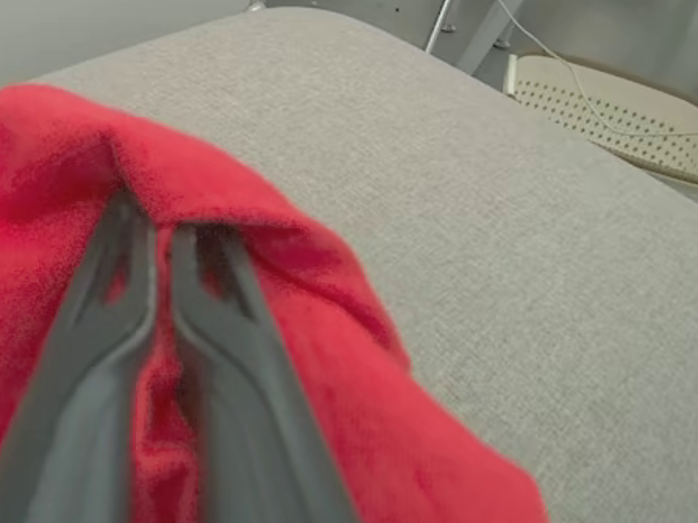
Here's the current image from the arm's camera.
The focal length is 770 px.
Compared with the spot at (x=566, y=486), is the spot at (x=694, y=269) closer to the camera?
Answer: No.
Compared with the spot at (x=659, y=206), is the spot at (x=319, y=167) closer to the camera?
Answer: Yes.
Compared with the spot at (x=169, y=8), is the spot at (x=283, y=60) closer to the camera?
Answer: Yes.
distance from camera to the spot at (x=334, y=92)? Roughly is fine.
Answer: 52 centimeters.
